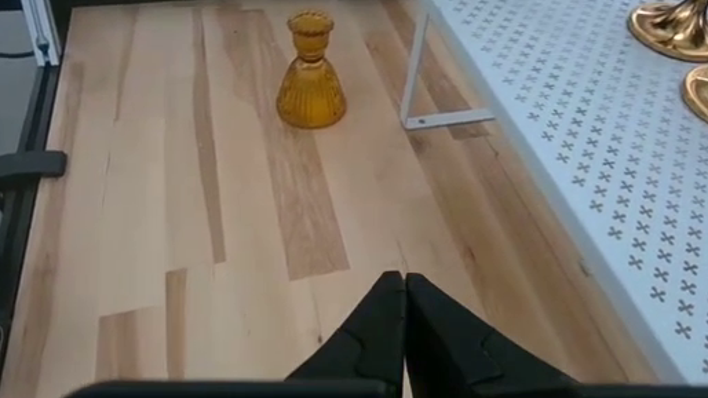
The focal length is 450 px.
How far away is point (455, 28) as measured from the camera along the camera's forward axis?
0.298 meters

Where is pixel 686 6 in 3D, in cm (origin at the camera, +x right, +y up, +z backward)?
(22.2, 12.9, -29.6)

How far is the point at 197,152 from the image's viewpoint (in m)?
0.401

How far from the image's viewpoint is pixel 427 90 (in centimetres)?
47.4

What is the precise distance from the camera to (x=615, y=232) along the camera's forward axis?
201 millimetres

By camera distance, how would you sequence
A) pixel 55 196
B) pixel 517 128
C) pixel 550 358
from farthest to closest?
pixel 55 196 > pixel 550 358 > pixel 517 128

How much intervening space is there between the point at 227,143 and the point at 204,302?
15.6 cm

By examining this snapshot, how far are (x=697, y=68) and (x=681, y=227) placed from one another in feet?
0.446

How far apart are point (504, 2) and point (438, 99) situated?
14.9 centimetres

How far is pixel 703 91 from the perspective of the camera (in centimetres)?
26.3

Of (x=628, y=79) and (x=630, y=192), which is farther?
(x=628, y=79)

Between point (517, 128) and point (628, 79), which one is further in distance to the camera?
point (628, 79)

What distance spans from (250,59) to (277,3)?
0.387 feet

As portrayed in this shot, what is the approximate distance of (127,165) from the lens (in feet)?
1.272

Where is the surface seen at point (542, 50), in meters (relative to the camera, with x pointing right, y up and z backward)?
(0.122, 0.096, -0.288)

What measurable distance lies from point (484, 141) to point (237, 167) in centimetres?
23.3

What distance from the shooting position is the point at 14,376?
0.905ft

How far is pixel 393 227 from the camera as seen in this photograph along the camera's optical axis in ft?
1.191

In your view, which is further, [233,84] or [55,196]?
[233,84]

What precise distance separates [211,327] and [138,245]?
0.300 ft

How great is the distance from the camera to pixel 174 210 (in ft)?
1.186

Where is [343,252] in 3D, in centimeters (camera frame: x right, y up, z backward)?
(-0.8, -4.2, -34.5)

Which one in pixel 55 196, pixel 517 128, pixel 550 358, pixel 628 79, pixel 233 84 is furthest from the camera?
pixel 233 84
